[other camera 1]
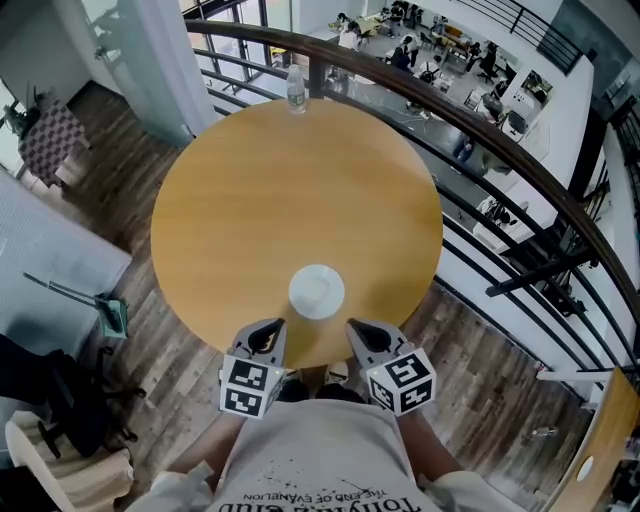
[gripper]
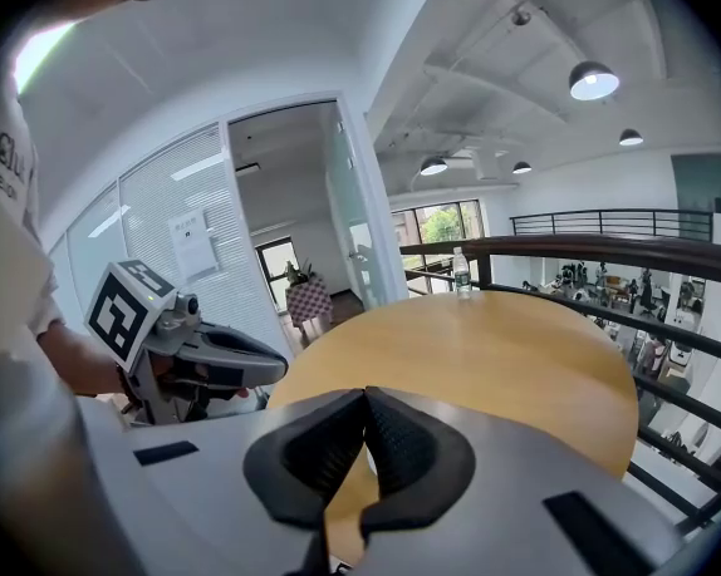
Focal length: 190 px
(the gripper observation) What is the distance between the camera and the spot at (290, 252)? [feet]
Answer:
13.9ft.
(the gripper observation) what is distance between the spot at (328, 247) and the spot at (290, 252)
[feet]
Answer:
2.9ft.
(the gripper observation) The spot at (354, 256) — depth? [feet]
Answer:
7.2ft.
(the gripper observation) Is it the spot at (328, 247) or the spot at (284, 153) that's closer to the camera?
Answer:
The spot at (284, 153).
